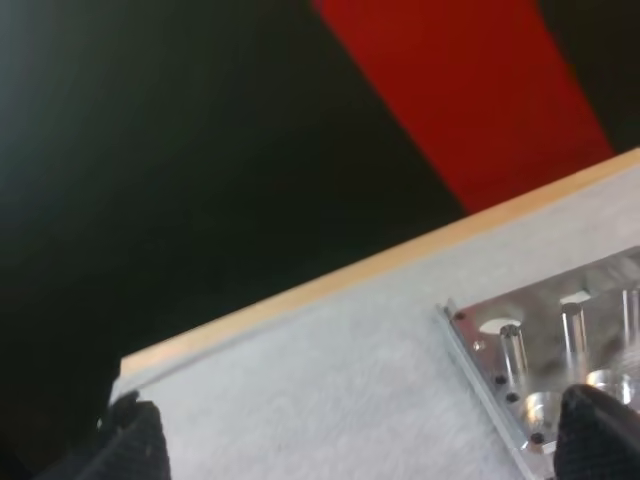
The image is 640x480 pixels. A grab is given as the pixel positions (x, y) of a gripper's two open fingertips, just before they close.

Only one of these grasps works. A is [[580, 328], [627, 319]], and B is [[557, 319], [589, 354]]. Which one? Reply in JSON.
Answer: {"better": "B", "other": "finger_hits_object"}

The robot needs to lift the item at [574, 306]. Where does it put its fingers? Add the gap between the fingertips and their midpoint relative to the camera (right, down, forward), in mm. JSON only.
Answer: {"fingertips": [[551, 337], [599, 334]], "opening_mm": 38, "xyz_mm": [206, 72, 521]}

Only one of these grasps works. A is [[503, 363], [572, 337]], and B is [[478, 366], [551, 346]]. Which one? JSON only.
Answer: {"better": "B", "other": "blocked"}

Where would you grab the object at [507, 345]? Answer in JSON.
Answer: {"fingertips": [[489, 365], [537, 347]]}

